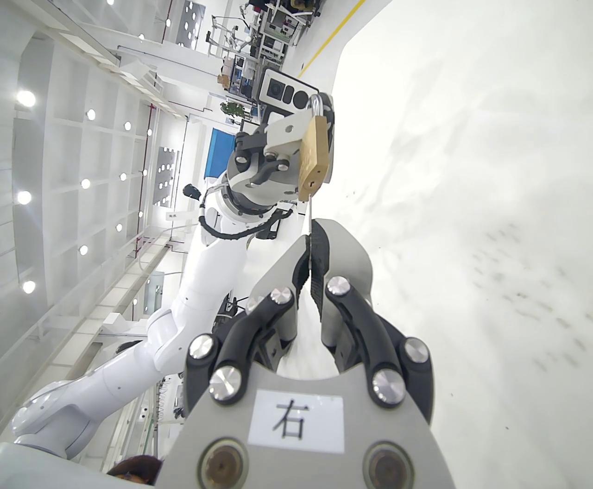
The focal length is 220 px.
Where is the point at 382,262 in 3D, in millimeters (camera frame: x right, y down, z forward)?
(108, 40, 301)

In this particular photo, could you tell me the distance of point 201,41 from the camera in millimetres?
4691

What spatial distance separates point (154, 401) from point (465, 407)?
5.544 metres

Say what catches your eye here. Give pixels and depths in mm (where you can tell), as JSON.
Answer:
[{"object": "brass lock", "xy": [314, 150], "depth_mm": 122}, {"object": "key", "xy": [310, 216]}, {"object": "keyhole", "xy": [314, 182], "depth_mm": 132}]

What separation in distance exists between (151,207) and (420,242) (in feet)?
21.985

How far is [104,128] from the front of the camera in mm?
3863

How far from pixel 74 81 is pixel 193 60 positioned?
1.937 m

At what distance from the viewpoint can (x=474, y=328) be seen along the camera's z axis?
18.2cm

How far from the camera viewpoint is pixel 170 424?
12.299 feet

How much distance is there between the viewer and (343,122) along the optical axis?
1.530ft

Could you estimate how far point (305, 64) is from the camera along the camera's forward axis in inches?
124.36

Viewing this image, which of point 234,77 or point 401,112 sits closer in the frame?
point 401,112

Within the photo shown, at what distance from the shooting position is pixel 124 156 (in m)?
4.630

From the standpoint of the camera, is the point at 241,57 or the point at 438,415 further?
the point at 241,57

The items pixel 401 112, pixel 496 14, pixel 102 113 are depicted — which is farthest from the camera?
pixel 102 113

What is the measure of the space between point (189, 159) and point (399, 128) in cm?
643.2

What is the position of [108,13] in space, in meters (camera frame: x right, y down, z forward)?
(-3.264, -3.621, 3.193)

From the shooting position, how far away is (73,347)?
3434 millimetres
